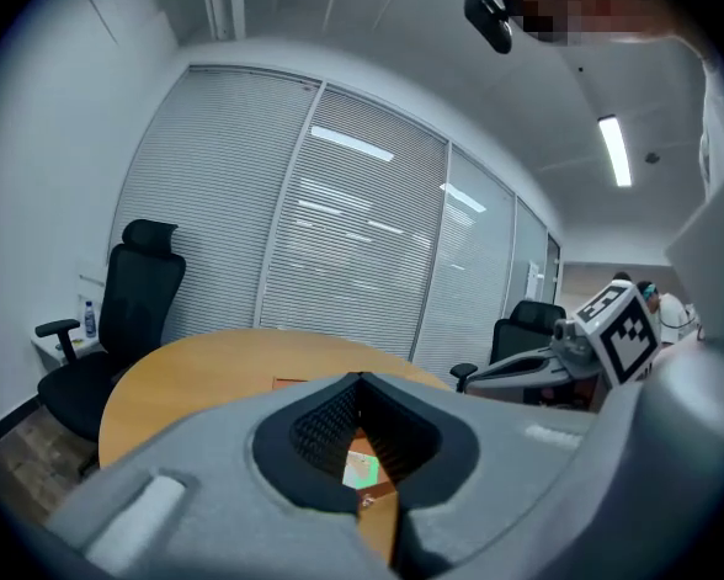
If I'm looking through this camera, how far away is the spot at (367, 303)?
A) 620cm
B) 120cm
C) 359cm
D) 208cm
B

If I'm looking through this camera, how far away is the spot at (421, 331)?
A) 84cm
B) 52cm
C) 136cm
C

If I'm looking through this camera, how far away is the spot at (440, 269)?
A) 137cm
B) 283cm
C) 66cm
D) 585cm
A

